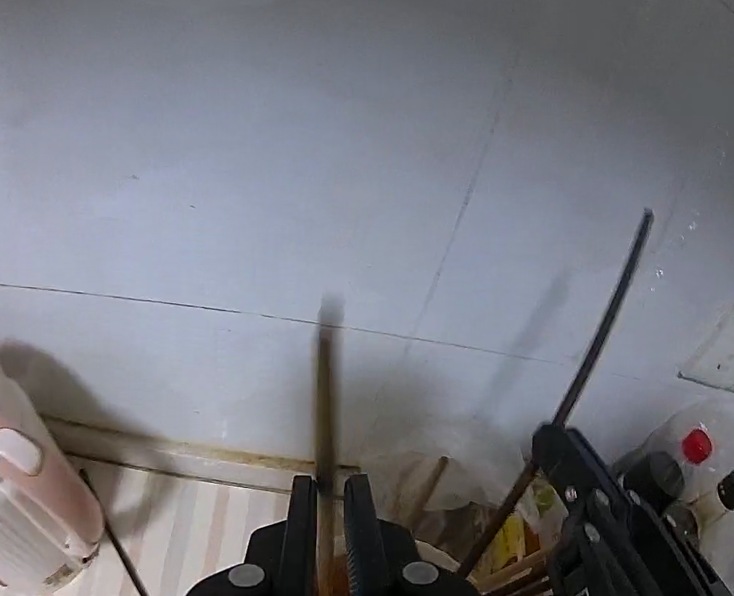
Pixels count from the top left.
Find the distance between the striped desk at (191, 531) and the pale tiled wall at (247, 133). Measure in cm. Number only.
34
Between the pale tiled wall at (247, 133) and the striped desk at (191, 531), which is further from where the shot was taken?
striped desk
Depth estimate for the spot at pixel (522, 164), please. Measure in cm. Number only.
21
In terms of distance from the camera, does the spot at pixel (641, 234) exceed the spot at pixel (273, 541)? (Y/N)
Y
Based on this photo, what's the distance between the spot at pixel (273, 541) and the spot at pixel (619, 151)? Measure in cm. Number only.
24
